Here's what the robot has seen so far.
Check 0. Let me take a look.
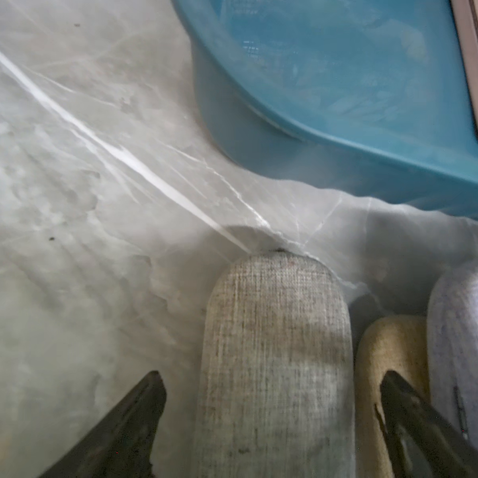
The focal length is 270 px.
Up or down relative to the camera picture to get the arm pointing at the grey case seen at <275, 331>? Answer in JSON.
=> {"answer": "up"}
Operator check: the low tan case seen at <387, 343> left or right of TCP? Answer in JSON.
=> {"answer": "right"}
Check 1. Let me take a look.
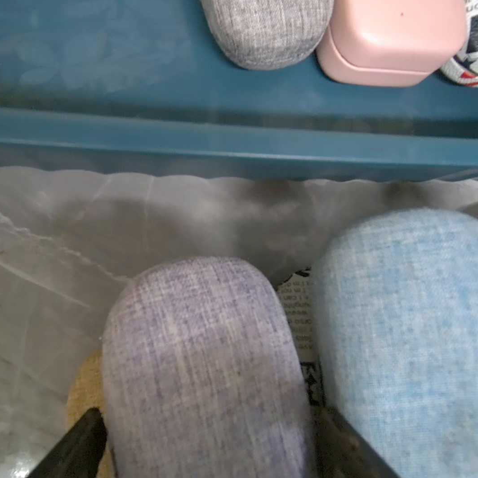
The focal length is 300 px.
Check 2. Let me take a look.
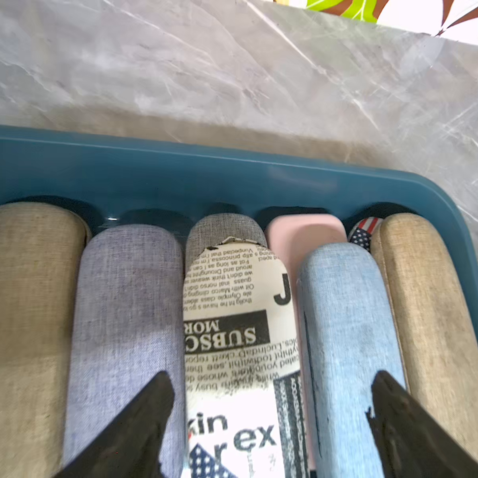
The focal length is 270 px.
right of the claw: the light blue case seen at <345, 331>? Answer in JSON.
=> {"answer": true}
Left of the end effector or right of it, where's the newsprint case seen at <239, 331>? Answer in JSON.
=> {"answer": "left"}
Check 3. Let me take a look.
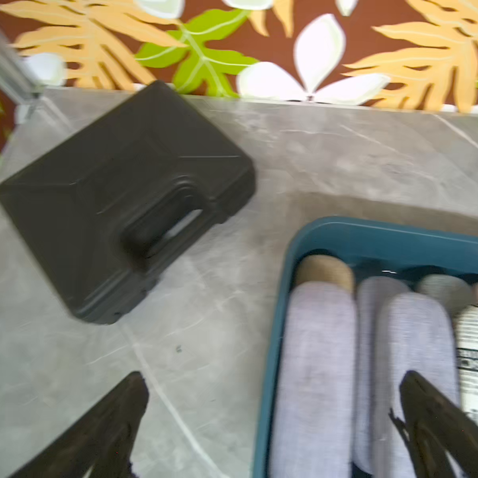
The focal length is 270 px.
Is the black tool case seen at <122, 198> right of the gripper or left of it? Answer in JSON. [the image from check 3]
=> {"answer": "left"}
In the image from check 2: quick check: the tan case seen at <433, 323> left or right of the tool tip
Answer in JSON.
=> {"answer": "right"}
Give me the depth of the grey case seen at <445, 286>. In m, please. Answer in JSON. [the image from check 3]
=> {"answer_m": 0.271}
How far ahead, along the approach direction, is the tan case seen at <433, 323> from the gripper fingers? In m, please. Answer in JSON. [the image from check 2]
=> {"answer_m": 0.071}
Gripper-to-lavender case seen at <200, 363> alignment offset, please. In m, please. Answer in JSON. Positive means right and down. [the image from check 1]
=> {"right_m": -0.002, "down_m": -0.029}
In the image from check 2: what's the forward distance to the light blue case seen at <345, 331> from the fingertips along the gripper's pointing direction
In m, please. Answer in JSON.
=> {"answer_m": 0.059}
